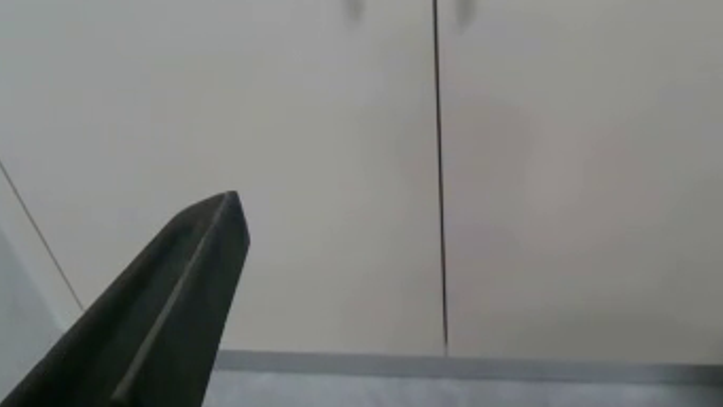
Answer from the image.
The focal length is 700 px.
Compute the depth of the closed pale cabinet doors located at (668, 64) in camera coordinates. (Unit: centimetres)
43.1
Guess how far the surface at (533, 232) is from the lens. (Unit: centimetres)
52.9
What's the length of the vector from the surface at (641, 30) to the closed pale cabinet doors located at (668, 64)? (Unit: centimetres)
3.1
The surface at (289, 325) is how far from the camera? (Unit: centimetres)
64.6
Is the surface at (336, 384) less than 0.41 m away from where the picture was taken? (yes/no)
no
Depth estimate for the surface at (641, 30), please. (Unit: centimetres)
42.0
